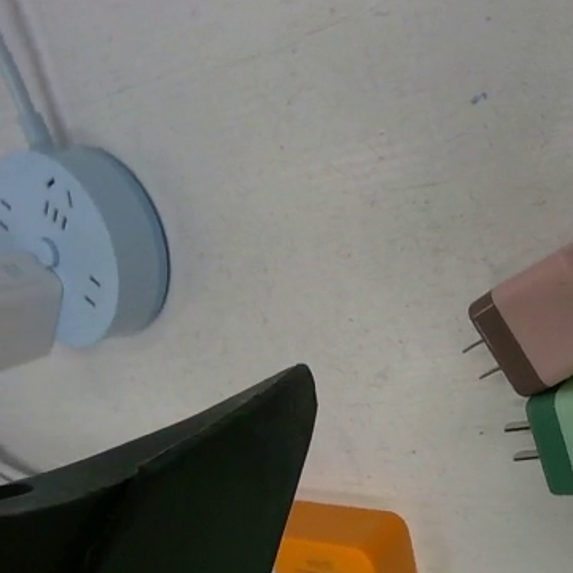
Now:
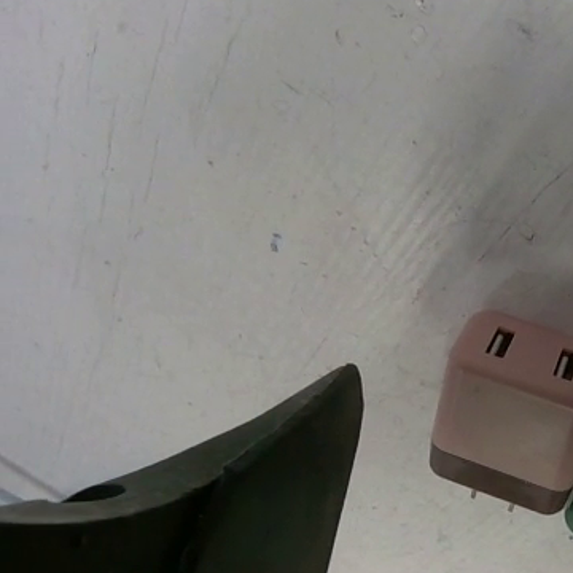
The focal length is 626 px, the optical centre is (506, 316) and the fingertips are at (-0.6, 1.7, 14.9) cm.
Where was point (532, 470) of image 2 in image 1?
[545, 359]
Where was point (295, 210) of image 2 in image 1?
[514, 92]
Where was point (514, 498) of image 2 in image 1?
[509, 370]
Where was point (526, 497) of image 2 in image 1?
[518, 374]
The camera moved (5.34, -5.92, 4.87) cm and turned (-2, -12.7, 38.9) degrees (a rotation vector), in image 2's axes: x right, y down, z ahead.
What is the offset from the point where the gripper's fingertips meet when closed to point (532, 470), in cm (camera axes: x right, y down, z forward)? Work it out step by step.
Match in image 1: (545, 359)
Lens distortion: small
Without the rotation = (545, 359) rotated by (2, 12.7, -38.9) degrees = (690, 258)
Shift in y = 258 - 470 = -212 px
Pixels from centre = 258 - 316 = -58 px
Depth = (focal length × move down - pixels from centre × move ahead) / shift = (626 × (-5.92) - (-58) × 4.87) / (-212) = (-3705.92 - (-282.46)) / (-212) = -3423.46 / (-212) = 16.1 cm
Right of the camera = (x - centre x) × depth / focal length = (532 - 506) × 16.1 / 626 = 0.7 cm
Down from the camera = (y - centre y) × depth / focal length = (470 - 316) × 16.1 / 626 = 4.0 cm
Offset = (right, down, depth) - fingertips = (0.7, 4.0, 16.1) - (-0.6, 1.7, 14.9) = (1.3, 2.3, 1.2) cm
Would closing now pinch that exact spot? no
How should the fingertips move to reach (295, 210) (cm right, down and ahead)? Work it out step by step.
Match in image 1: (514, 92)
Lens distortion: small
Without the rotation = (514, 92) rotated by (2, 12.7, -38.9) degrees = (492, 68)
Shift in x = 492 - 295 = 197 px
Pixels from centre = 492 - 506 = -14 px
Depth = (focal length × move right - pixels from centre × move ahead) / shift = (626 × 5.34 - (-14) × 4.87) / 197 = (3342.84 - (-68.18)) / 197 = 3411.02 / 197 = 17.3 cm
Right of the camera = (x - centre x) × depth / focal length = (295 - 506) × 17.3 / 626 = -5.8 cm
Down from the camera = (y - centre y) × depth / focal length = (210 - 316) × 17.3 / 626 = -2.9 cm
Offset = (right, down, depth) - fingertips = (-5.8, -2.9, 17.3) - (-0.6, 1.7, 14.9) = (-5.2, -4.6, 2.4) cm
Would closing now pinch that exact spot? no
